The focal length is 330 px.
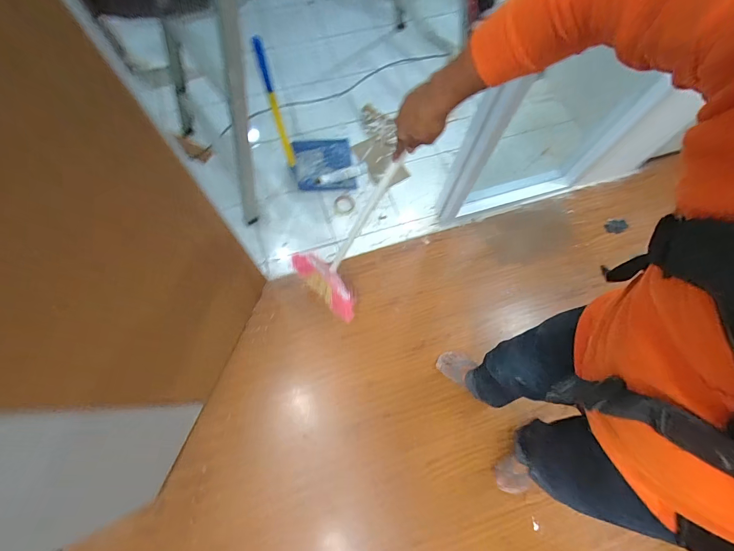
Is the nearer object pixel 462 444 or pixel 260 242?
pixel 462 444

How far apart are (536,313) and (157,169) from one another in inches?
53.12

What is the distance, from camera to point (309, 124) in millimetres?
1791

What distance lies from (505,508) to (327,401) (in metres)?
0.69

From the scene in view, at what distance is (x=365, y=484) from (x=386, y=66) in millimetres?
1899

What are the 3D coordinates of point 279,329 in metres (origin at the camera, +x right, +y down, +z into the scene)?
(-0.341, 0.211, 1.300)

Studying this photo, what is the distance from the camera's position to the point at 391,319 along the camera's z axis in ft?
4.36

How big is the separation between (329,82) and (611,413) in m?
1.82

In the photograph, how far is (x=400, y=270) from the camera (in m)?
1.38

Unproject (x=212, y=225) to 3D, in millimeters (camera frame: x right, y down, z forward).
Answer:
(-436, -141, 944)

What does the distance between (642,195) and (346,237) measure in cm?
135.1

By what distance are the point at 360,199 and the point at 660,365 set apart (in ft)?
4.29

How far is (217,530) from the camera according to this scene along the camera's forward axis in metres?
1.10

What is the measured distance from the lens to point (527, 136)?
64.06 inches

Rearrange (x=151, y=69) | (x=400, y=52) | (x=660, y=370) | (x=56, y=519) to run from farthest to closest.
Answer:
(x=400, y=52) > (x=151, y=69) > (x=56, y=519) > (x=660, y=370)

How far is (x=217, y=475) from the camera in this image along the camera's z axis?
3.728 ft

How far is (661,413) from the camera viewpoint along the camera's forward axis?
0.944ft

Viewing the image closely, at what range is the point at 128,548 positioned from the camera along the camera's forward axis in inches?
42.66

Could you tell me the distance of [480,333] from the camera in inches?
51.32

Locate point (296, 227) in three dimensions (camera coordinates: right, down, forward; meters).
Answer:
(-0.308, -0.210, 1.459)

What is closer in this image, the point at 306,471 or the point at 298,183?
the point at 306,471

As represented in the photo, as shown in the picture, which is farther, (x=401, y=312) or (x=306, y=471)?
(x=401, y=312)

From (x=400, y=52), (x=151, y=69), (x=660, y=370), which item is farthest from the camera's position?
(x=400, y=52)
